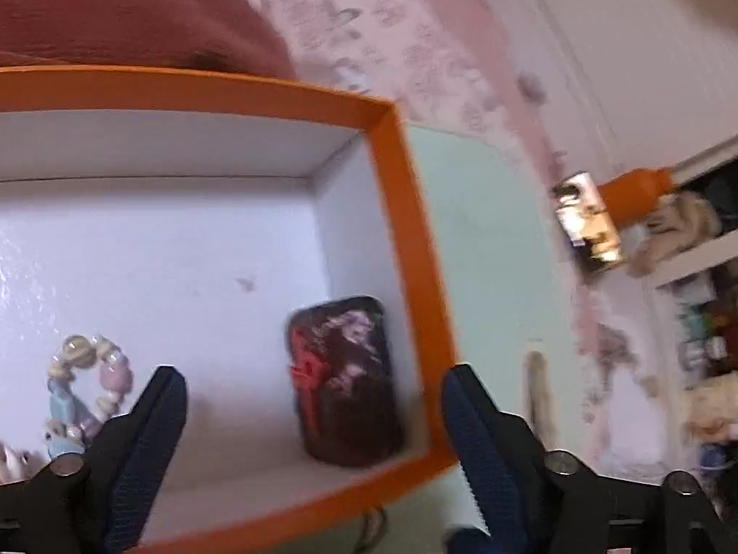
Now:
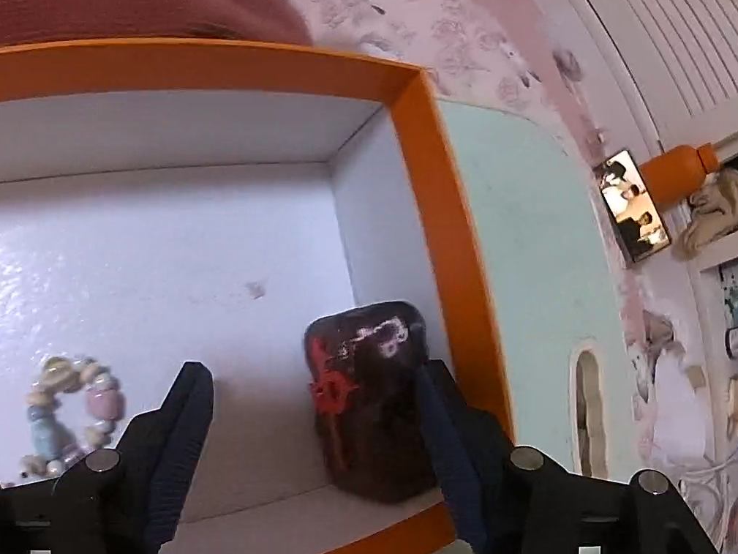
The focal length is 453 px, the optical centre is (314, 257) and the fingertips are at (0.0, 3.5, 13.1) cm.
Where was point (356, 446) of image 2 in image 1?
[327, 416]
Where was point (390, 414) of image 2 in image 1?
[358, 391]
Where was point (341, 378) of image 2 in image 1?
[314, 358]
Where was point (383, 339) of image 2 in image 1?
[350, 326]
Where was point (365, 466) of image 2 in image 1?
[334, 434]
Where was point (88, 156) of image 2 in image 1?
[103, 162]
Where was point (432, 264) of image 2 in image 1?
[399, 270]
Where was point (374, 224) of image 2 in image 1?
[348, 232]
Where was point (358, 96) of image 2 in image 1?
[337, 124]
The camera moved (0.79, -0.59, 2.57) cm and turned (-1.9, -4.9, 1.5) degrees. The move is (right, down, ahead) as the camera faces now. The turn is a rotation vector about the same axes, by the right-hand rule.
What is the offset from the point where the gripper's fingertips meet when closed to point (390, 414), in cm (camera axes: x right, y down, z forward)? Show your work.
Same point in image 1: (358, 391)
Lens distortion: too large to triangulate
Depth ≈ 11.4 cm
Right of the camera ≈ 2.0 cm
Down from the camera ≈ 4.2 cm
From the fingertips = (right, down, depth) - fingertips = (2.0, 4.2, 11.4) - (0.0, 3.5, 13.1) = (2.0, 0.7, -1.7) cm
Between the fingers? maybe
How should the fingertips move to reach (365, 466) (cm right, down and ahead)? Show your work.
Same point in image 1: (334, 434)
Lens distortion: too large to triangulate
Depth ≈ 11.5 cm
Right of the camera ≈ 1.4 cm
Down from the camera ≈ 5.8 cm
From the fingertips = (right, down, depth) - fingertips = (1.4, 5.8, 11.5) - (0.0, 3.5, 13.1) = (1.4, 2.3, -1.6) cm
Between the fingers? maybe
